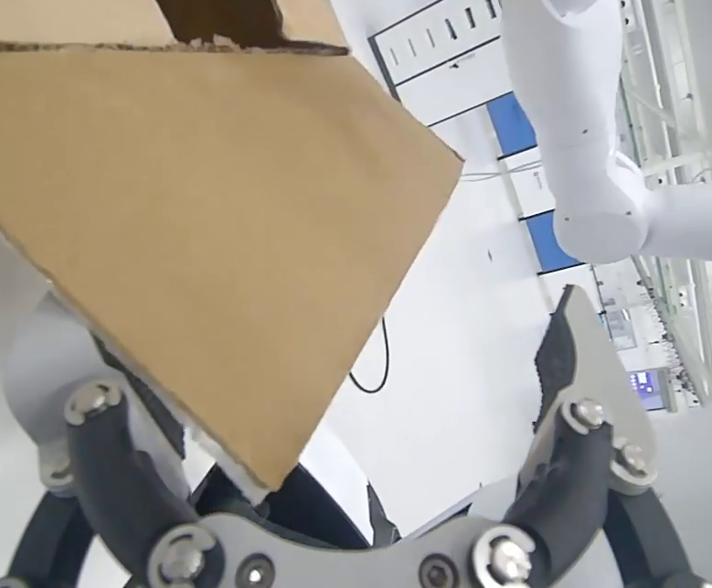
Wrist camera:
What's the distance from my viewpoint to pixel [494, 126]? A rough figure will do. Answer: ~18 ft
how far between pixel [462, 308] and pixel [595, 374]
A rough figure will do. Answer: ~11 ft
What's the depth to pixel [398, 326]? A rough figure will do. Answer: ~8 ft
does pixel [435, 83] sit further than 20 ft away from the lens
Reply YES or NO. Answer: NO
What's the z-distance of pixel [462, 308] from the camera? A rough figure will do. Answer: ~11 ft
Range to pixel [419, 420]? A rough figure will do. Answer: ~8 ft
